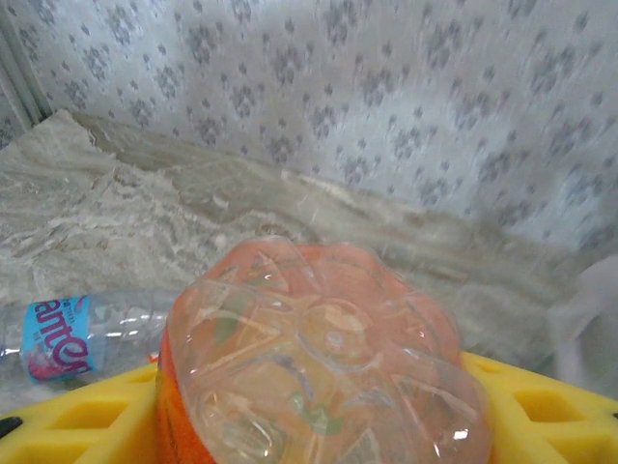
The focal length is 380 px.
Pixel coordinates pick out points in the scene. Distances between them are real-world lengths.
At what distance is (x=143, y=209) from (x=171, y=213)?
0.037m

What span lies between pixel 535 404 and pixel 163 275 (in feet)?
1.390

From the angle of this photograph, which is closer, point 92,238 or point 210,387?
point 210,387

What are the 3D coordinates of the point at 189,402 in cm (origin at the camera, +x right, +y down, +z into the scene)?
(-2.0, 2.9, 6.3)

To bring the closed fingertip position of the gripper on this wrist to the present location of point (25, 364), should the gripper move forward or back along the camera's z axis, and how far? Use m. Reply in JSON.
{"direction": "forward", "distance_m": 0.208}

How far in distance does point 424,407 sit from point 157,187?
1.728 feet

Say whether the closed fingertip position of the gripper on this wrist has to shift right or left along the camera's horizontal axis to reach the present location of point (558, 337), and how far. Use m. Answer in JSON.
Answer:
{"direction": "right", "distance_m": 0.160}

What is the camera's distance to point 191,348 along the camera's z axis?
0.071 metres

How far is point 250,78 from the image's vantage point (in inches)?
19.56

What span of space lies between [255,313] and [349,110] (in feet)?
1.491

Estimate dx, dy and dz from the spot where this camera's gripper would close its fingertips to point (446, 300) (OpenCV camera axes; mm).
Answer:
(166, 48, 367)

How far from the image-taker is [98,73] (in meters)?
0.557

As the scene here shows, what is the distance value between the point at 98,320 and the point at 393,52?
1.338 feet

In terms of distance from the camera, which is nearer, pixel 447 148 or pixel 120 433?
pixel 120 433

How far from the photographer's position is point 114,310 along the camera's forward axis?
1.097 ft

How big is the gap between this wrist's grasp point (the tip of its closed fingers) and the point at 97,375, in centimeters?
34.5

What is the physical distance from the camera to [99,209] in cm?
49.1

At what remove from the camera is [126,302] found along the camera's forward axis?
1.131ft

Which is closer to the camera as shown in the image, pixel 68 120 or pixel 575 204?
pixel 575 204

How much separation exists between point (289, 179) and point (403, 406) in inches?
20.47

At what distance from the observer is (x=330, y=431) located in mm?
62

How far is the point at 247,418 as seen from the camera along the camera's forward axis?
6.2cm

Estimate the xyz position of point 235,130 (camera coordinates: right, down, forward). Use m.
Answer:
(-0.113, -0.152, 0.564)

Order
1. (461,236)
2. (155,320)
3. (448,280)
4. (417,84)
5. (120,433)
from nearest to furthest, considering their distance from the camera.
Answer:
(120,433)
(155,320)
(417,84)
(448,280)
(461,236)

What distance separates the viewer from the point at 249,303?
0.258 feet

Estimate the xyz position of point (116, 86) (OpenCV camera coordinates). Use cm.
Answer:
(-29.3, -22.0, 56.5)

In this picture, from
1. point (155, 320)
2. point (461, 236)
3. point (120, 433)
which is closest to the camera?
point (120, 433)
